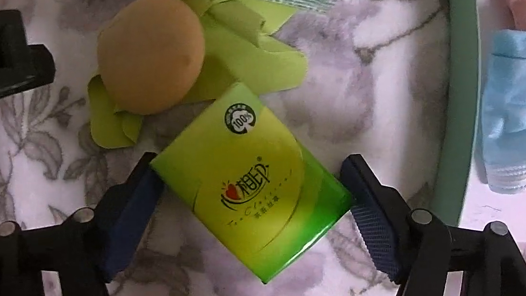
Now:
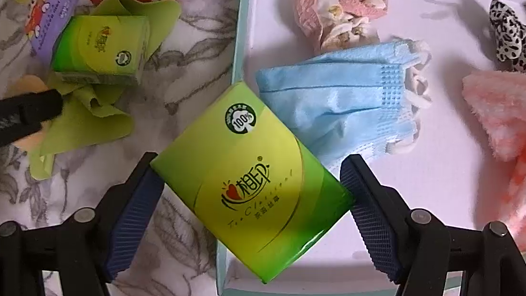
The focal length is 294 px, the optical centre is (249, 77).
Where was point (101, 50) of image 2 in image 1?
out of view
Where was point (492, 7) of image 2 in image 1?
out of view
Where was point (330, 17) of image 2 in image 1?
out of view
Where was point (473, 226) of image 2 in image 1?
out of view
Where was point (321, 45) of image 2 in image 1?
out of view
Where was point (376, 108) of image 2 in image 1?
out of view
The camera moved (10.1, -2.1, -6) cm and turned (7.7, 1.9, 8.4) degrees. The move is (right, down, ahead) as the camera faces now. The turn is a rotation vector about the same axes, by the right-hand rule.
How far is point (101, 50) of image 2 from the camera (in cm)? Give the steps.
In image 1: out of view, so can't triangulate
Depth ≈ 17.7 cm
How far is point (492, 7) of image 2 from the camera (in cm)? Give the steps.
In image 1: out of view, so can't triangulate
Depth ≈ 16.9 cm
